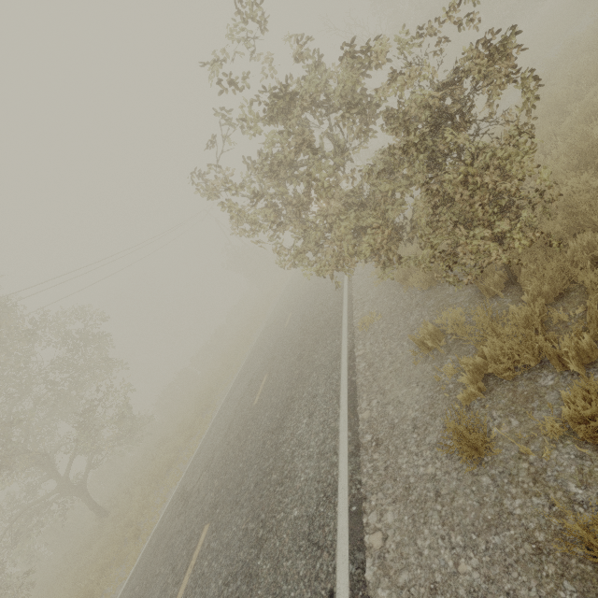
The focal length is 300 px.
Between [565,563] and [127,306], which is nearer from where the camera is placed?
[565,563]

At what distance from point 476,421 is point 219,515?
17.9 feet

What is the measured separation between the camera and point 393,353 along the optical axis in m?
6.07

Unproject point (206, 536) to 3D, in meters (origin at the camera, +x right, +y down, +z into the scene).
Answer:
(-1.82, 4.66, 5.86)

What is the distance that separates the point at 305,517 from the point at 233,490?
2697 millimetres

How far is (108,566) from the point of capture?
952 cm

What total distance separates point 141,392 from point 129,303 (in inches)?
655

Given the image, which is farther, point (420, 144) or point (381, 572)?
point (420, 144)

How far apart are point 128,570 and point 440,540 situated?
9.15 metres

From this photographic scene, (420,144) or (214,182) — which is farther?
(214,182)

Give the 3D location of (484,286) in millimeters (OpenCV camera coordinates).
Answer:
(3143, -214, 5066)

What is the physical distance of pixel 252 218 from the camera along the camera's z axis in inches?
268

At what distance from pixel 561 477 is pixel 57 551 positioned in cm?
2323

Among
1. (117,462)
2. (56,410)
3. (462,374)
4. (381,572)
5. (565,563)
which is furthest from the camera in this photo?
(117,462)

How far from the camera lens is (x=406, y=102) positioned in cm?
409

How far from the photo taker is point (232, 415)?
33.9 feet

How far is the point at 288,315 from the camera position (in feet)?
50.1

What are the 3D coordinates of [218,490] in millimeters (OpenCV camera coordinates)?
(-1874, 4431, 6934)

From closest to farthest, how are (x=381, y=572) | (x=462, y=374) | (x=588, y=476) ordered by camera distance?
(x=588, y=476), (x=381, y=572), (x=462, y=374)

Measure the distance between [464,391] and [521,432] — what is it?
0.77m

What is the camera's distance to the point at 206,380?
66.9ft

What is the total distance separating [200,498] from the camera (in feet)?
24.2

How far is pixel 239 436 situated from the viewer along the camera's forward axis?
8312 millimetres
